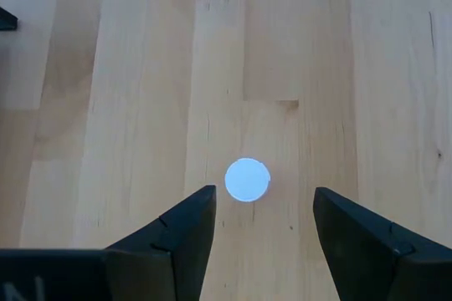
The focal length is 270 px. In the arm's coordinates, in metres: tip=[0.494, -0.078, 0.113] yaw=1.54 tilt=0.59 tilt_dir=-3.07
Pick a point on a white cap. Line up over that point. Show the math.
White cap: pixel (248, 176)
Spot straight below the gripper: (264, 208)
Error right in the image ≈ -0.011 m
Error up in the image ≈ 0.017 m
Image right, in the arm's axes = (cos(yaw), sin(yaw)) = (cos(1.54), sin(1.54)) = (0.031, 1.000)
Image up, in the arm's axes = (-sin(yaw), cos(yaw)) = (-1.000, 0.031)
Move = error right × image right + error up × image up = -0.011 × (0.031, 1.000) + 0.017 × (-1.000, 0.031) = (-0.017, -0.010) m
New position = tip + move = (0.494, -0.078) + (-0.017, -0.010) = (0.477, -0.088) m
Length of the move = √((-0.017)² + (-0.010)²) = 0.01972 m
Lined up already (within 0.02 m)? 0.01972 < 0.02, so yes
